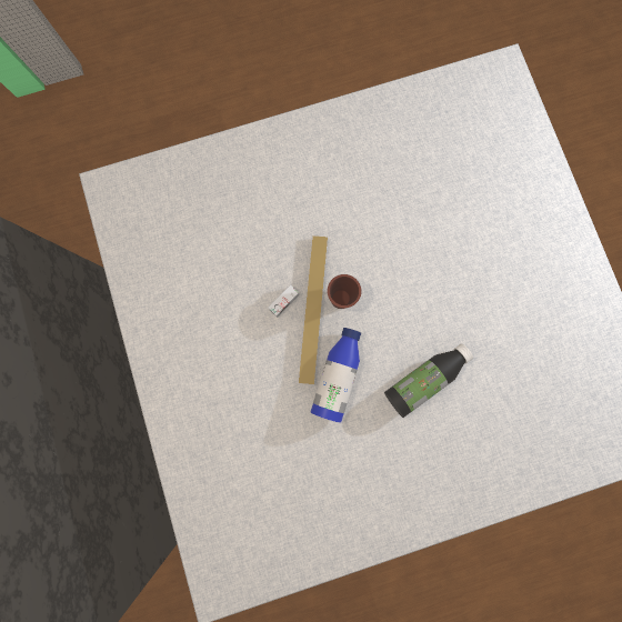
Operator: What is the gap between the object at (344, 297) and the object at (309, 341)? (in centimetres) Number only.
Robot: 1.2
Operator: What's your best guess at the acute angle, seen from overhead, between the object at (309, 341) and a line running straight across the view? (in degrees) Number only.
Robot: 85
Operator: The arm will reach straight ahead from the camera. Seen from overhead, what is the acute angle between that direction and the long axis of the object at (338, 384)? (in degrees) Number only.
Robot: 16
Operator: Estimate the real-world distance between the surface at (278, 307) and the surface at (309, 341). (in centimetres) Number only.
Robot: 7.5
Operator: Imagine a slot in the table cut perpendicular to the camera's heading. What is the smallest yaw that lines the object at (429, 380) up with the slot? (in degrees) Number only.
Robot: 35
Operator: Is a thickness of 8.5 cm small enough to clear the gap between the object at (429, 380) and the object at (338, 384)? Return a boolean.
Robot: False
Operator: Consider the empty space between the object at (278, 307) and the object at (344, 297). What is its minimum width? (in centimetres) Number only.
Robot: 4.9
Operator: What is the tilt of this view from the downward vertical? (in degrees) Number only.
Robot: 7
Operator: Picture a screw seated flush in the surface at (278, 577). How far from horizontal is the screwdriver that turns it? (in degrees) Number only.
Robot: 90
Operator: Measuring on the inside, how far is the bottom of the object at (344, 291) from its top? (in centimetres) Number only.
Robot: 7.1
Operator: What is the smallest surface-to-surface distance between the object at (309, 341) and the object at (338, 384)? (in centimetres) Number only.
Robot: 0.8
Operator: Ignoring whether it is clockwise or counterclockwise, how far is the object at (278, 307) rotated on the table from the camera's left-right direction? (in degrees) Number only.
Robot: 46
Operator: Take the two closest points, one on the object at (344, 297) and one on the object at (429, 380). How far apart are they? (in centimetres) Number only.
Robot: 14.1
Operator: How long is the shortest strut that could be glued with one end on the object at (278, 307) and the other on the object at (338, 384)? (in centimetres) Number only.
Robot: 9.2
